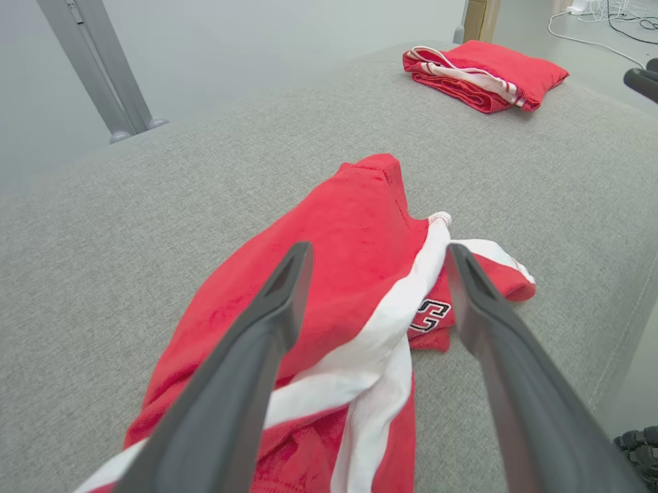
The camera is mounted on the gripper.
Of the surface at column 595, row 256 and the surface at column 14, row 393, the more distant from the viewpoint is the surface at column 595, row 256.
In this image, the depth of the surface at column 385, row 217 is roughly 20.9 cm.
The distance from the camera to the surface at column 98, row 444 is 17.9 cm.
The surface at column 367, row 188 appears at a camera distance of 22.0 cm.
